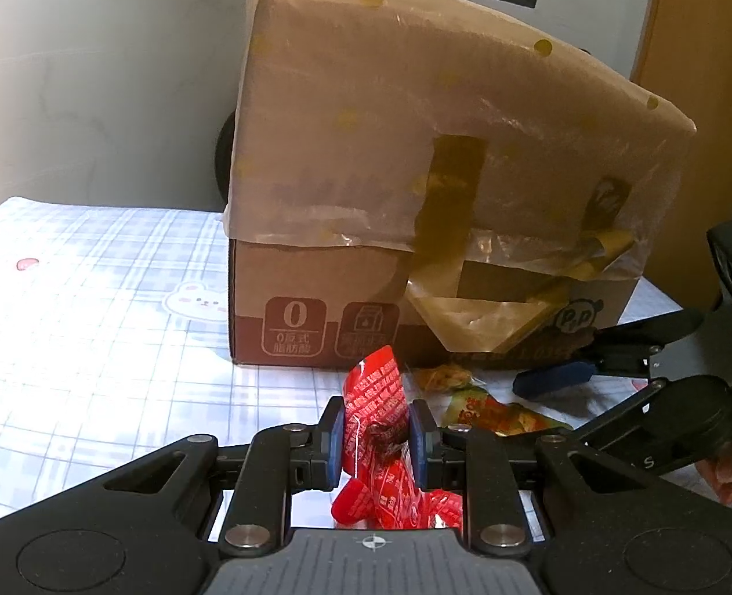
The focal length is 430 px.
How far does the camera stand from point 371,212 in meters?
0.222

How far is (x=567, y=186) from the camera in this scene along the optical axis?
23.0 centimetres

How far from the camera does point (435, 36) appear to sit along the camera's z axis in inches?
6.84

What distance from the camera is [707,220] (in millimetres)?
581

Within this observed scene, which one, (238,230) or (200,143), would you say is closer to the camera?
(238,230)

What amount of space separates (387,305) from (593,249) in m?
0.136

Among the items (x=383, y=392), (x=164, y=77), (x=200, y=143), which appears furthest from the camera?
(x=200, y=143)

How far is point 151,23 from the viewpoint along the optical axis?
888 mm

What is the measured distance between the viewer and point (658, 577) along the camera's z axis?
0.134ft

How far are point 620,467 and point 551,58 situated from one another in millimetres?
199

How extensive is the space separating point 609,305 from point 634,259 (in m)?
0.042

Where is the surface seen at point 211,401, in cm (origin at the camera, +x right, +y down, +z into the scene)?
(-9.0, 6.0, 23.5)

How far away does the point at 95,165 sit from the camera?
93.7cm

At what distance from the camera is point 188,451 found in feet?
0.283

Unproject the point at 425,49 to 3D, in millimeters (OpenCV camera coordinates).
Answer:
(27, -116, 177)

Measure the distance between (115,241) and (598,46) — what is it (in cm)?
125.0

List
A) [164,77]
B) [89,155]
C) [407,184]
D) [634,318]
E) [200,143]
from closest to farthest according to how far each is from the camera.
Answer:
[407,184]
[634,318]
[89,155]
[164,77]
[200,143]

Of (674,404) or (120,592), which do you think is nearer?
(120,592)

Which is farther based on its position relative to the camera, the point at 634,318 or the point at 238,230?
the point at 634,318

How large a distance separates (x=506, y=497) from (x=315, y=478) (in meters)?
0.046

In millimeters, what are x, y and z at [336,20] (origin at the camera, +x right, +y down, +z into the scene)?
(-13, -124, 165)

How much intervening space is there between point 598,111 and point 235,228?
211 millimetres

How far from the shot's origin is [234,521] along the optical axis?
0.063 metres
